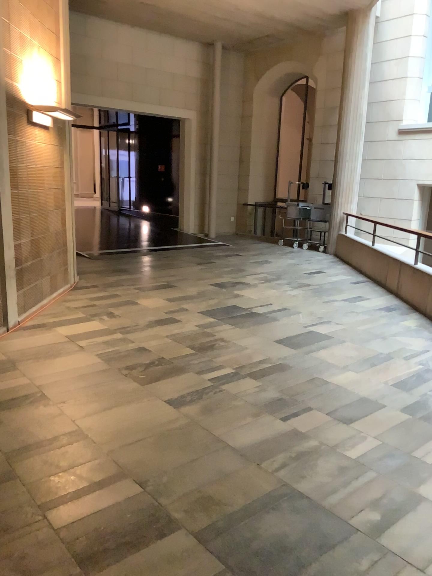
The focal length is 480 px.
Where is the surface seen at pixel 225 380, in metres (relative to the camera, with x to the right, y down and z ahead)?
(0.06, 0.72, 3.65)

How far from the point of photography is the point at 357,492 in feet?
7.76

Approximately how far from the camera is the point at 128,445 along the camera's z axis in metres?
2.72

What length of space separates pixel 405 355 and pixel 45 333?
3.33 m

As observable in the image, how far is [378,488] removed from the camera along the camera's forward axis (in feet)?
7.88

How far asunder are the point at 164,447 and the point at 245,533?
2.58 ft

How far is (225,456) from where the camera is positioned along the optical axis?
8.68 feet

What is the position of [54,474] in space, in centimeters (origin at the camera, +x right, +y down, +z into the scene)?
(-83, 96, 244)

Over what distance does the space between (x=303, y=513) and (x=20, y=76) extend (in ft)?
14.4

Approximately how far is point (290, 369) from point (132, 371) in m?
1.27

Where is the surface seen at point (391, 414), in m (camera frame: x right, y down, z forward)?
(1.16, 0.85, 3.18)

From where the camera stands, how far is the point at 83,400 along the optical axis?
3240 mm

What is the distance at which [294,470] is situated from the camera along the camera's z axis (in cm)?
254

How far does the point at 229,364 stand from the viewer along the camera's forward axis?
3.96m

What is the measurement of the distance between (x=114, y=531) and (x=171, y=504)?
0.29m

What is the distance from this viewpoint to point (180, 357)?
407 centimetres

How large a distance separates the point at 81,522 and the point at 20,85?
3.97 m

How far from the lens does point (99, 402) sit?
321 centimetres
